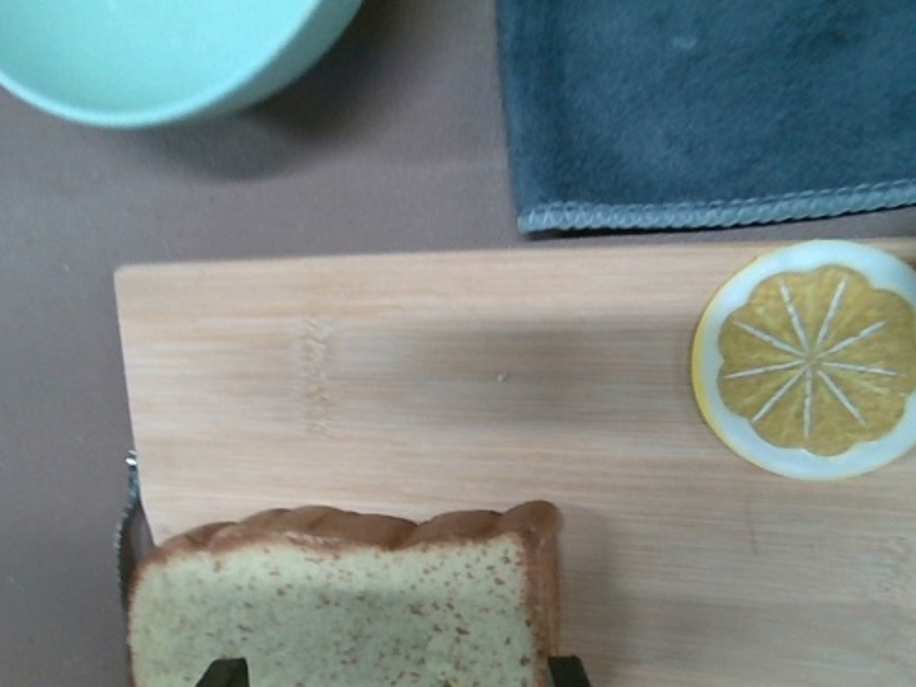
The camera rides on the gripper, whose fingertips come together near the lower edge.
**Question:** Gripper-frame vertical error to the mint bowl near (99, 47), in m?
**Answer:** 0.159 m up

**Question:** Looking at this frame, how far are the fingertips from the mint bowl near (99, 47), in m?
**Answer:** around 0.188 m

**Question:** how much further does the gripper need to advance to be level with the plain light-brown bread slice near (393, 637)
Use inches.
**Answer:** around 1.8 in

